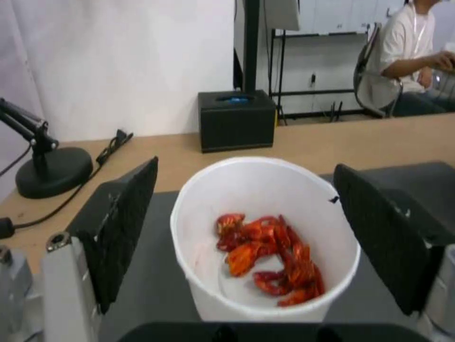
Estimate the physical length of the black box from the picture. Measure in cm. No need to be exact.
Answer:
Around 20cm
From this vantage point, how far off is the black box? Measure in cm. No need to be exact.
Answer:
Around 60cm
